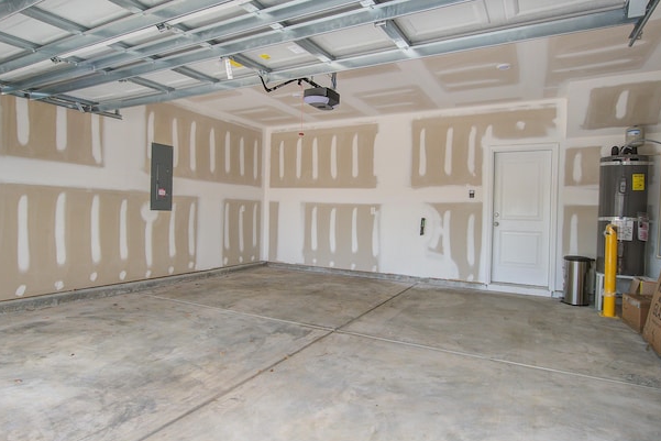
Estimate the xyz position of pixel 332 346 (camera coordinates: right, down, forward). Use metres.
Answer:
(0.02, 1.06, 3.29)

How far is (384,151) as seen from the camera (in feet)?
21.6

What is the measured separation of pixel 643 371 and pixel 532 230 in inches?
115

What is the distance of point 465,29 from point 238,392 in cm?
278

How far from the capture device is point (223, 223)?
22.1 ft

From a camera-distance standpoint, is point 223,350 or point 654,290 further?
point 654,290

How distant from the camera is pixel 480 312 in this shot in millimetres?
4534

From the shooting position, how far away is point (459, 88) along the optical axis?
16.1ft

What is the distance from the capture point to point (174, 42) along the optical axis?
276 cm

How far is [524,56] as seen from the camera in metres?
3.83

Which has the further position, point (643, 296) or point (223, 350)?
point (643, 296)

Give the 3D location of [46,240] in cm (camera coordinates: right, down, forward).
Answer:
(-321, 22, 437)

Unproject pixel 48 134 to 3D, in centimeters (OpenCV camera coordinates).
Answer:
(-317, -97, 434)

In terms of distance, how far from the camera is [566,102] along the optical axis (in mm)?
5163

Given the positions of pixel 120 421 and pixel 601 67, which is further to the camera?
pixel 601 67

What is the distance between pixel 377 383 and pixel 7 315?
3882 mm

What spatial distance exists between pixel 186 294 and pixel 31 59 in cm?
311

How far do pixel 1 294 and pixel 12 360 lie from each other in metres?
1.65

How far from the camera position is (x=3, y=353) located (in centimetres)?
294

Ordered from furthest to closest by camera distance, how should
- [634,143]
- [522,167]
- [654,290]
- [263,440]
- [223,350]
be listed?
[522,167]
[634,143]
[654,290]
[223,350]
[263,440]

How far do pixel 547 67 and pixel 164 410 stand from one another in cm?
459

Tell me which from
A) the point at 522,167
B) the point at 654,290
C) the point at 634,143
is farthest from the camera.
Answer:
the point at 522,167

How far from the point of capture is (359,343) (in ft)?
11.1
